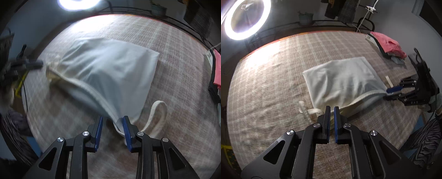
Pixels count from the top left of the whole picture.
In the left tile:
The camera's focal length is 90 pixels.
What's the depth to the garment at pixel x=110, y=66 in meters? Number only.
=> 0.137
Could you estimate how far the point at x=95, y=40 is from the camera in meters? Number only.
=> 0.180
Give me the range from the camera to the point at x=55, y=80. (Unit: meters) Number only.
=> 0.179
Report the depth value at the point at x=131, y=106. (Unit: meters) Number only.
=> 0.122
